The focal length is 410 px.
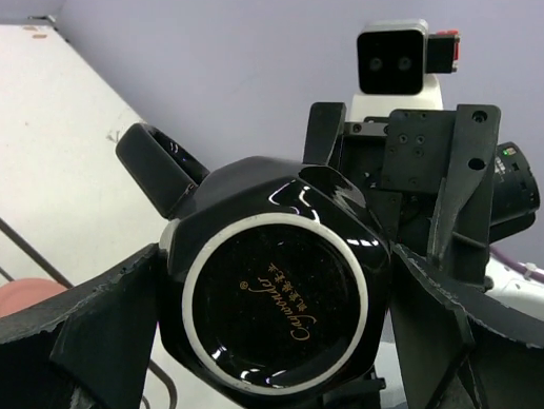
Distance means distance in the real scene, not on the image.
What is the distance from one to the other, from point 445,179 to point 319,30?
0.546 meters

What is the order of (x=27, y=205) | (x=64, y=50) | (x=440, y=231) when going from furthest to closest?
(x=64, y=50)
(x=27, y=205)
(x=440, y=231)

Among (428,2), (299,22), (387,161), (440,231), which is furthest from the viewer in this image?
(299,22)

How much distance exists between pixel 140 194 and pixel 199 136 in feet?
0.692

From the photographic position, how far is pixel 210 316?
105 millimetres

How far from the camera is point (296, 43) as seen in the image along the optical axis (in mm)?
687

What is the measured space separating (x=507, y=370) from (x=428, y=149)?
0.184 m

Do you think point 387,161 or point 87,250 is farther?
point 87,250

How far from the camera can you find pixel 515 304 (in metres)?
0.354

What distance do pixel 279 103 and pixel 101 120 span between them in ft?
0.985

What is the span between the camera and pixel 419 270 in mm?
114

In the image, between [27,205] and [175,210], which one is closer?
[175,210]

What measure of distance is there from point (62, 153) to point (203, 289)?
574 mm

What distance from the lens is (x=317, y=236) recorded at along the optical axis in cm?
10.0

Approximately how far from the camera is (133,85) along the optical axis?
82.0 centimetres

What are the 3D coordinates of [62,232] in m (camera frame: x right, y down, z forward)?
(-0.256, 0.034, 0.516)

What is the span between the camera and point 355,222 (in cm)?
10.3

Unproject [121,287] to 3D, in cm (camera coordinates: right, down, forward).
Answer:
(-4.1, 2.3, 11.4)

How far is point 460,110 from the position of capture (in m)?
0.214

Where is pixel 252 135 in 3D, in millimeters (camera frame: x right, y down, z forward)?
(-36, -128, 771)

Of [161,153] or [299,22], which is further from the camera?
[299,22]

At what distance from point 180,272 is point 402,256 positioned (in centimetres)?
6.9

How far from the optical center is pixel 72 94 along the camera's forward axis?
68.9 cm
